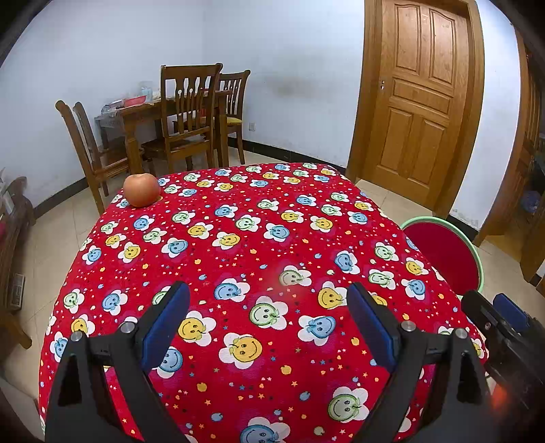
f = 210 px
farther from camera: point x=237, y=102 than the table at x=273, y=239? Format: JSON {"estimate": true}
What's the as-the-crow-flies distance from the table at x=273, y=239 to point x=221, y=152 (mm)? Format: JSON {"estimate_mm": 1432}
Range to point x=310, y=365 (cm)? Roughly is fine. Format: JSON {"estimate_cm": 15}
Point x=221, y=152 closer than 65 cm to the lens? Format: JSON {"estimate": false}
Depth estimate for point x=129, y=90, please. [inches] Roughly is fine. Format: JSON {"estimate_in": 59}
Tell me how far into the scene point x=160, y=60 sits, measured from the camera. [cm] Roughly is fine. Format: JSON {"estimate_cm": 159}
